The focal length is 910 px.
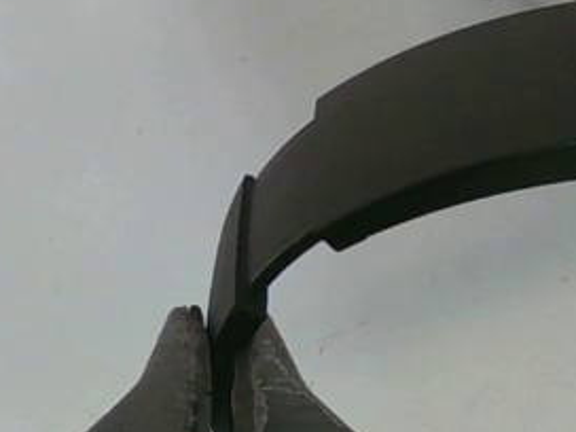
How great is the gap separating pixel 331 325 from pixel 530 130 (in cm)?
38.1

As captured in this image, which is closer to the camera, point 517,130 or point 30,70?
point 517,130

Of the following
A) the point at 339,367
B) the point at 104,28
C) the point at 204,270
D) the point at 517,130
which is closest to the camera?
the point at 517,130

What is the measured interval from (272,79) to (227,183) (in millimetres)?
68

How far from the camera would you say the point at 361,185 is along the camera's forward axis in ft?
0.348

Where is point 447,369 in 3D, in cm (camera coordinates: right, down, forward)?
(7.7, 7.5, 44.7)

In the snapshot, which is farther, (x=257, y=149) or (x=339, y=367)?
(x=257, y=149)

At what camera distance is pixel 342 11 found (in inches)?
21.25

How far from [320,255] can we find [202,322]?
0.352 metres

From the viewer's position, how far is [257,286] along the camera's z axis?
11.9 cm

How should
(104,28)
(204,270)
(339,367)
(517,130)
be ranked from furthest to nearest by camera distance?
1. (104,28)
2. (204,270)
3. (339,367)
4. (517,130)

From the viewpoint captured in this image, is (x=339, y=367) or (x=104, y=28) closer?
(x=339, y=367)

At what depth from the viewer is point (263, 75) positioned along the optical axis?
542mm

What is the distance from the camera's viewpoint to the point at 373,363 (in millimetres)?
460

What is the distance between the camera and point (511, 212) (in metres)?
0.465

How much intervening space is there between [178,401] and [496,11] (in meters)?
0.444

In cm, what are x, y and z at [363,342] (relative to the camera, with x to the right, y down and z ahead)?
(3.7, 6.4, 46.5)

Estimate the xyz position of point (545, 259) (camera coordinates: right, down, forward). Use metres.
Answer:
(0.125, 0.021, 0.451)

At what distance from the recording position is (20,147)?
581 millimetres

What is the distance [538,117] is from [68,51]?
53.5 cm

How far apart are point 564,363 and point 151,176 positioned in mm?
254

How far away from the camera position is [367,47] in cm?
52.5

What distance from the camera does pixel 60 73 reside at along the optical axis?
591 mm
